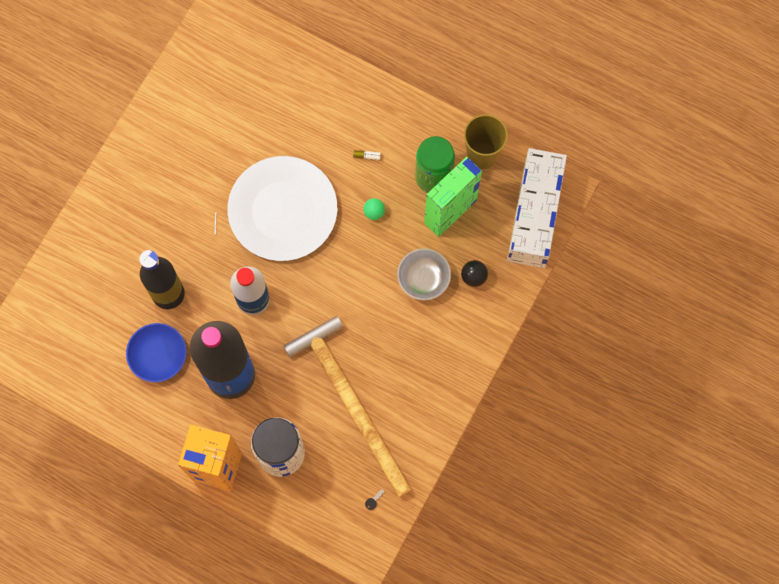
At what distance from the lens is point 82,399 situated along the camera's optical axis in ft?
8.846

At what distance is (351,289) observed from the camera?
2.748 meters

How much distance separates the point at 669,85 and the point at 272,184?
3.966 ft

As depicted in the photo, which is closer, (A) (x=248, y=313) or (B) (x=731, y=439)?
(A) (x=248, y=313)

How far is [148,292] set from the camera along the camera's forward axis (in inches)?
104.32

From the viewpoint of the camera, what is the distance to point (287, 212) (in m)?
2.780

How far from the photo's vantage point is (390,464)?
2.642m

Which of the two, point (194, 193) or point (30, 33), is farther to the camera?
point (30, 33)

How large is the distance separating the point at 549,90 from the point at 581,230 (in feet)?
1.145

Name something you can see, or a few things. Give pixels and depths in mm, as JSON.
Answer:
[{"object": "jar", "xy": [434, 162], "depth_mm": 2671}]

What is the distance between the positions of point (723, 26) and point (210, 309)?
1.571 meters

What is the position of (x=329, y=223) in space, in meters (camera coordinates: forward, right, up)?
(2.761, -0.110, 0.124)

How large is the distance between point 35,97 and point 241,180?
999 millimetres

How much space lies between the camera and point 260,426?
254.0 cm

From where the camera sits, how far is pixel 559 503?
10.916 ft

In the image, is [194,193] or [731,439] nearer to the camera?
[194,193]

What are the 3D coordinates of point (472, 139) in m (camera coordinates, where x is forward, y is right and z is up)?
(2.789, 0.153, 0.281)

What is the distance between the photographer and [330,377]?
2687mm
